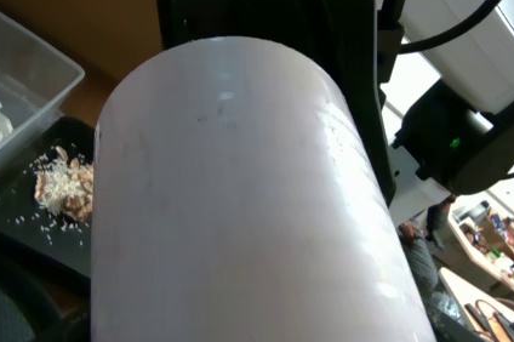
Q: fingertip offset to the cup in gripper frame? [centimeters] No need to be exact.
right 0 cm, up 4 cm, back 2 cm
